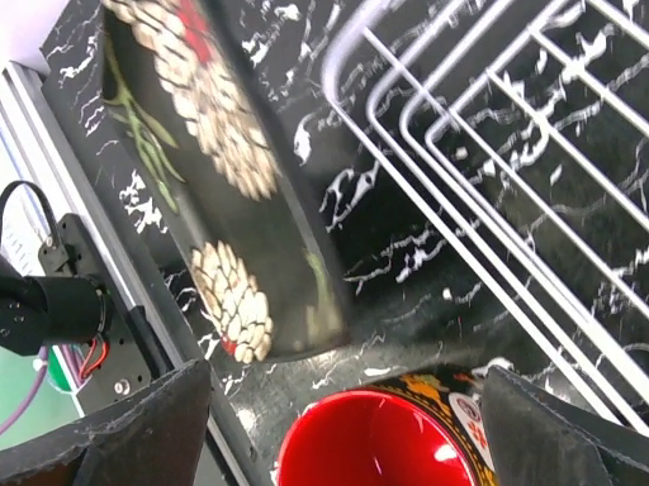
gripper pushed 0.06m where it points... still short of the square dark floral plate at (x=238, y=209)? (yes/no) yes
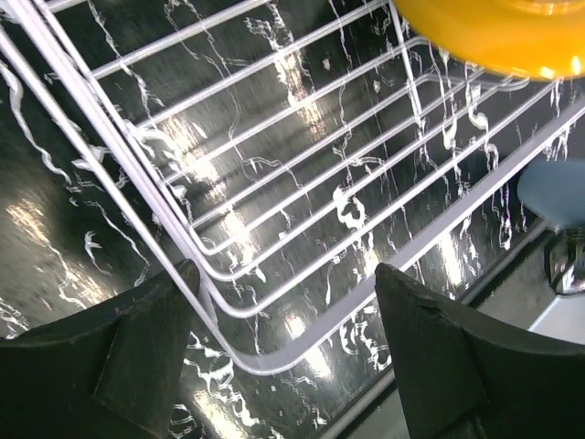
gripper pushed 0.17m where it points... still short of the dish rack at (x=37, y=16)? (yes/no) no
